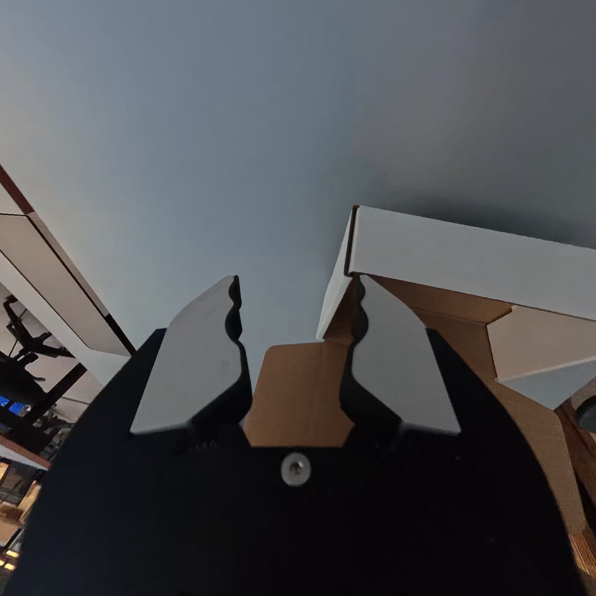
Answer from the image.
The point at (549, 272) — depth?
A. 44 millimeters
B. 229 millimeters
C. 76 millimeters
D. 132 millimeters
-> D
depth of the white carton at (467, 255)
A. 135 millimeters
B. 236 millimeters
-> A
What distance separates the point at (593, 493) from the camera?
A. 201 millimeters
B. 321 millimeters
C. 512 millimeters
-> C
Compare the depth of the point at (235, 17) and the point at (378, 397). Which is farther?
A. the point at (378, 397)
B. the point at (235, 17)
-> B
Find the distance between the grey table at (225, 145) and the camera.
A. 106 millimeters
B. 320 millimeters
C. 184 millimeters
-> C
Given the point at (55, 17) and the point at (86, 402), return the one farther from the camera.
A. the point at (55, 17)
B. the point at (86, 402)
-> B
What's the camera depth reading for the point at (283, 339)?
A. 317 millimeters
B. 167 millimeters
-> A
